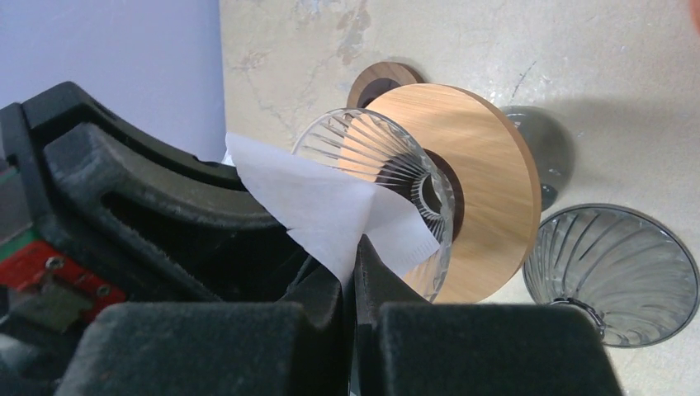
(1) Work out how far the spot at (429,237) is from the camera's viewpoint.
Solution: It's 16 centimeters away.
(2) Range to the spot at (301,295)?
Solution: Roughly 8 centimeters.
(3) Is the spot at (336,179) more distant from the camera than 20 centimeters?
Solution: No
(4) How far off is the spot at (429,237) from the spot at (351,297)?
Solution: ~8 centimeters
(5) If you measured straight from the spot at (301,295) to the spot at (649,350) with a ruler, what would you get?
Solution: Looks like 29 centimeters.
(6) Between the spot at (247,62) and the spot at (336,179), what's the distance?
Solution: They're about 46 centimeters apart.
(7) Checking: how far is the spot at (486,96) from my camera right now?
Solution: I'd say 30 centimeters.
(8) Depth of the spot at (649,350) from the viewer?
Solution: Somewhere near 25 centimeters.
